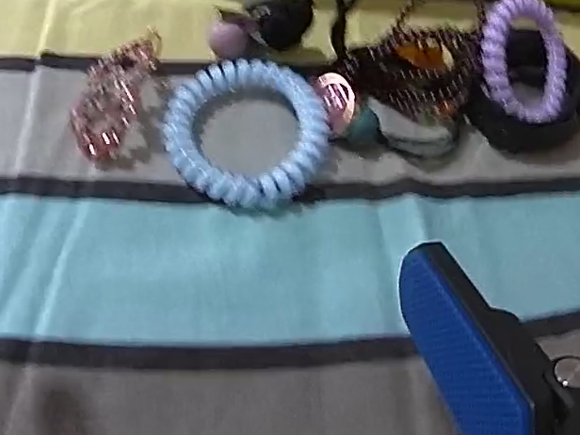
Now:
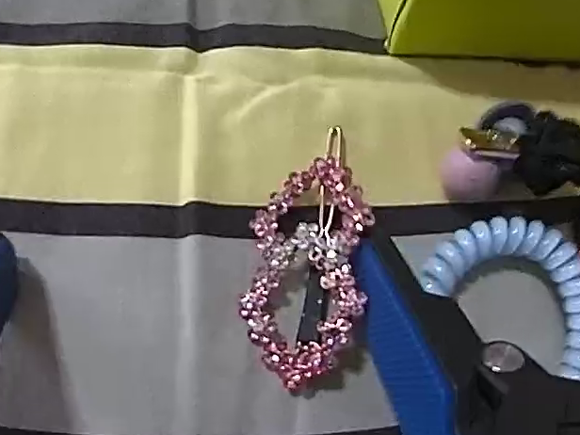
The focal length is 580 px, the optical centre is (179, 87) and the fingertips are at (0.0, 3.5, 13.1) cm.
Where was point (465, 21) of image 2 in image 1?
out of view
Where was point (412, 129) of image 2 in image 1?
[198, 20]
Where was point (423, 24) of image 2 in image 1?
out of view
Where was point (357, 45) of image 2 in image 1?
out of view
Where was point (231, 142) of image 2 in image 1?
[72, 23]
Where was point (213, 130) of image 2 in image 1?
[62, 18]
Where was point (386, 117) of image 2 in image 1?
[179, 13]
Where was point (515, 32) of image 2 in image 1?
out of view
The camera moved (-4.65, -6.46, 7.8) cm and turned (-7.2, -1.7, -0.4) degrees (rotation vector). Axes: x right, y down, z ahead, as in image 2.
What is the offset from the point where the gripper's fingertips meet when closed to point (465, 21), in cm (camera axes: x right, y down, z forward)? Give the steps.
Match in image 1: out of view, so can't triangulate
Depth by eye ≈ 13.9 cm
Right of the camera ≈ 7.5 cm
Down from the camera ≈ -1.8 cm
Offset = (right, down, depth) - fingertips = (7.5, -1.8, 13.9) - (0.0, 3.5, 13.1) = (7.5, -5.3, 0.8) cm
Would closing now pinch that exact spot? no
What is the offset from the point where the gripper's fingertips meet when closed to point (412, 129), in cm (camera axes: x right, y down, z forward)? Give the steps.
Match in image 1: (198, 20)
Lens distortion: too large to triangulate
Depth by eye ≈ 14.0 cm
Right of the camera ≈ 6.0 cm
Down from the camera ≈ 1.1 cm
Offset = (right, down, depth) - fingertips = (6.0, 1.1, 14.0) - (0.0, 3.5, 13.1) = (6.0, -2.4, 0.9) cm
Would closing now pinch that exact spot? no
